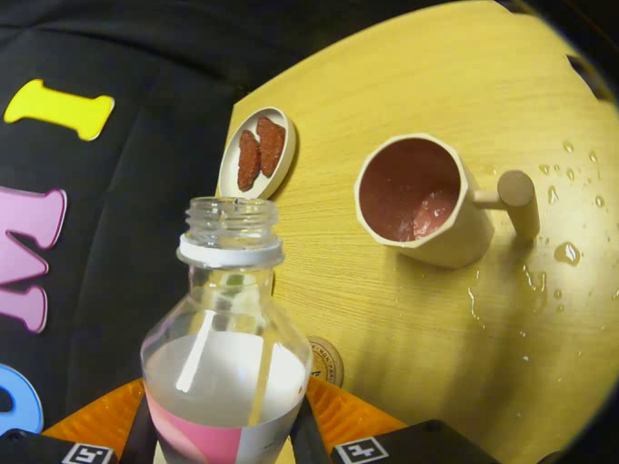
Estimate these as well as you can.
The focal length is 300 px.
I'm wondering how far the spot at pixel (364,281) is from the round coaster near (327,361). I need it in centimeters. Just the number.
10.6
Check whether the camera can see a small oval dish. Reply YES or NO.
YES
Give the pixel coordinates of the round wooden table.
(436,343)
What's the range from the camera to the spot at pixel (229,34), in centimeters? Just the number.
71.2
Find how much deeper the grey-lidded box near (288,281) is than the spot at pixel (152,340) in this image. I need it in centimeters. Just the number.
Not in the image
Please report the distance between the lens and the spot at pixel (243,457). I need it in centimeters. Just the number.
7.9
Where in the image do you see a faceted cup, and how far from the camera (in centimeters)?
(423,200), 24.9 cm
